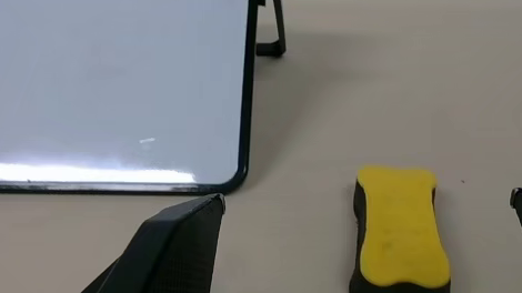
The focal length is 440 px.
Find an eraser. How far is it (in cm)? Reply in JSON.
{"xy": [401, 270], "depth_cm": 16.9}
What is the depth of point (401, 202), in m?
0.20
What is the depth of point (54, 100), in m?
0.23
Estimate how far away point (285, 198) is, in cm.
23.0
